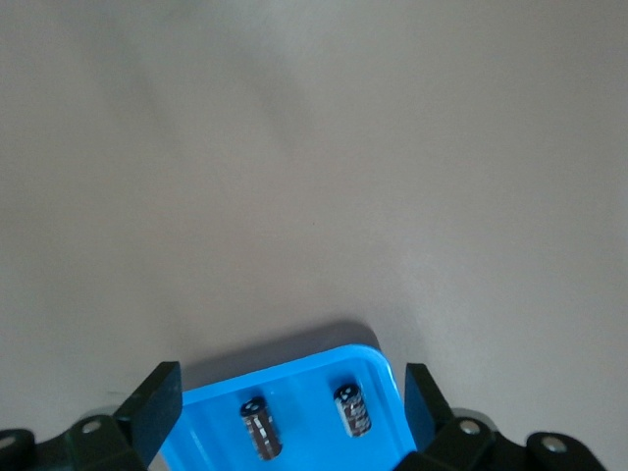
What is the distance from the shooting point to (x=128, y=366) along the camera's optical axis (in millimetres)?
415

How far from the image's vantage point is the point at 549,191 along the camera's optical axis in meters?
0.36

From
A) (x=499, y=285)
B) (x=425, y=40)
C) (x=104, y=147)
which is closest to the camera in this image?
(x=425, y=40)

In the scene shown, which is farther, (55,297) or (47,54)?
(55,297)

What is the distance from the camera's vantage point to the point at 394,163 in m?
0.36

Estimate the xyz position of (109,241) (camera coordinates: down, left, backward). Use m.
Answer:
(0.002, 0.207, -0.378)

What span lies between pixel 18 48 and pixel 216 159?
0.634 ft

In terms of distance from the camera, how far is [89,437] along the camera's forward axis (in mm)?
101

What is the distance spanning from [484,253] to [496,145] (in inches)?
4.12

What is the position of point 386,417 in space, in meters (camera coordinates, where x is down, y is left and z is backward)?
(0.200, -0.078, -0.426)

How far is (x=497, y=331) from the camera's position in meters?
0.40

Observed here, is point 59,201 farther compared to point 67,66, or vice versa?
point 59,201

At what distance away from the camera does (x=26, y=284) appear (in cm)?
39.1

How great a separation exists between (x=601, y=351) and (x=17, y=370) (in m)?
0.64

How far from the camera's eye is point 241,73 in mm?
336

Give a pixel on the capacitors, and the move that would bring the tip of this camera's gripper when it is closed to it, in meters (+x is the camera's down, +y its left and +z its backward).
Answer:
(259, 429), offset (0.139, 0.051, -0.237)

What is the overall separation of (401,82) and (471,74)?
62 mm

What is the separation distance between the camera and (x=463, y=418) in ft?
0.35
